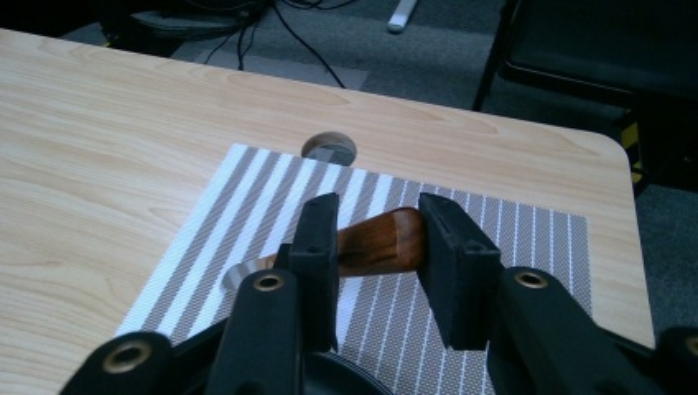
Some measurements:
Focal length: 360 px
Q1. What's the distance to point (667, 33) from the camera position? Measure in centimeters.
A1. 78.4

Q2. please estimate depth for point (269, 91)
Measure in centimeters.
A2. 37.1

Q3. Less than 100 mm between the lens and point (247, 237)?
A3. no

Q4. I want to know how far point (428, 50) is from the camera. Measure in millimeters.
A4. 1444

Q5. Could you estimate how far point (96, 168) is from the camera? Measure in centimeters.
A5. 32.2

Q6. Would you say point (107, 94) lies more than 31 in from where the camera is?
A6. no

